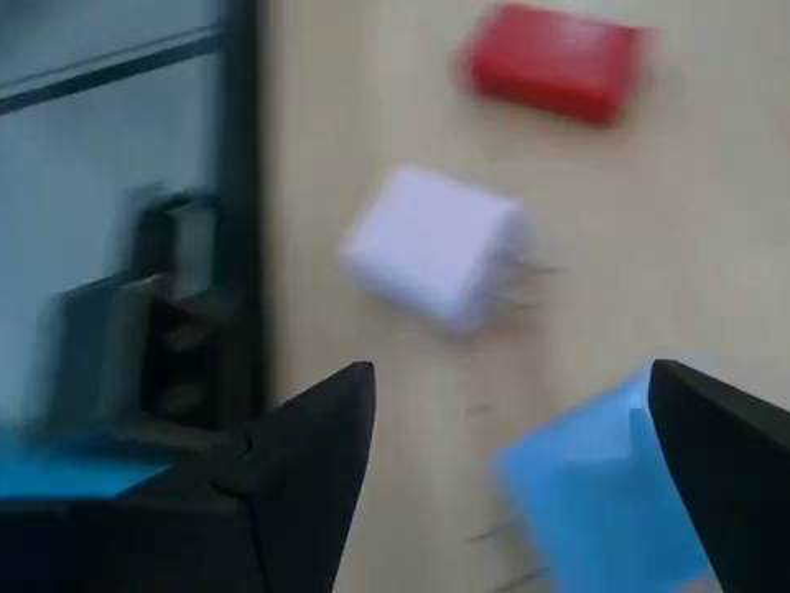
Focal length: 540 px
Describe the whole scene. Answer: A red block, a pale lavender block and a bright blue object lie on a light tan surface. On the left is a dark-edged area with a greyish interior and some dark objects. Two black gripper fingers reach in from the bottom.
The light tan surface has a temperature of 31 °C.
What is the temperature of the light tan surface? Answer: The light tan surface is at 31 °C.
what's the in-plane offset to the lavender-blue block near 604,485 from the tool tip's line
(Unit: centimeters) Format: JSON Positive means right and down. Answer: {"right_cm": 2.1, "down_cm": 2.9}
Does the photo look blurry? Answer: Yes, much of the photo is blurry.
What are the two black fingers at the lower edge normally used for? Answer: They are used for gripping and picking up objects.
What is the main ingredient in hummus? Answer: Chickpeas
